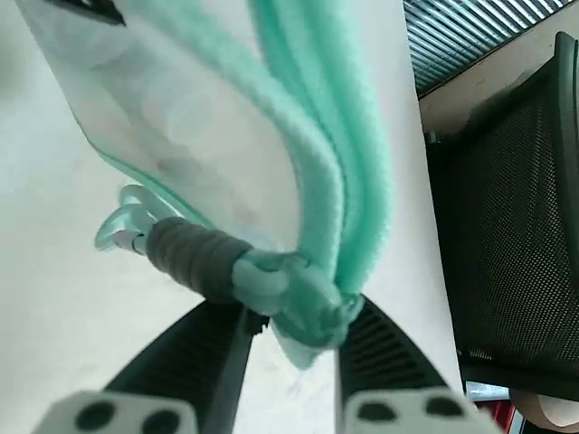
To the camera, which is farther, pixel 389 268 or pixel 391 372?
pixel 389 268

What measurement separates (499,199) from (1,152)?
59.7cm

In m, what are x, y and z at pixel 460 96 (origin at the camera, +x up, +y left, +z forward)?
(0.362, -0.478, 1.224)

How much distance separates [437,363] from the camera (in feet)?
1.67

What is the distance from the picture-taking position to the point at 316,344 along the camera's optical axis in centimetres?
10.3

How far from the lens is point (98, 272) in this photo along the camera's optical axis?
27.4cm

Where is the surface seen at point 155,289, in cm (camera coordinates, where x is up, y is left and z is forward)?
(-5.3, 10.5, 29.7)

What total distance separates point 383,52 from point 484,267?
350 mm

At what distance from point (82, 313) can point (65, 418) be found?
222mm

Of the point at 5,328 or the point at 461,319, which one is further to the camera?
the point at 461,319

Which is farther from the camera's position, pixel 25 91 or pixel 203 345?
pixel 25 91

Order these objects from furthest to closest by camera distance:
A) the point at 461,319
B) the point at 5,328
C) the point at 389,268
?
the point at 461,319
the point at 389,268
the point at 5,328

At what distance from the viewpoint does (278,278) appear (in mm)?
106

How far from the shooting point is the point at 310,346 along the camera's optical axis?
0.10 metres

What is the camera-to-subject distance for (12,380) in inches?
9.24

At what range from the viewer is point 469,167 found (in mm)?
660

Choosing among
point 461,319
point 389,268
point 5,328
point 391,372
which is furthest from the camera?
point 461,319

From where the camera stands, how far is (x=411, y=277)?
0.50 m

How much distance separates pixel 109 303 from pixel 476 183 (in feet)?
1.84

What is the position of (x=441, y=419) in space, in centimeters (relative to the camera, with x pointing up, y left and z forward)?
(-3.6, -2.6, 7.4)

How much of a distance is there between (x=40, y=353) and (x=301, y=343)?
0.710ft

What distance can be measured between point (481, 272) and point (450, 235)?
0.273ft

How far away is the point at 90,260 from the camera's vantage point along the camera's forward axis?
272mm
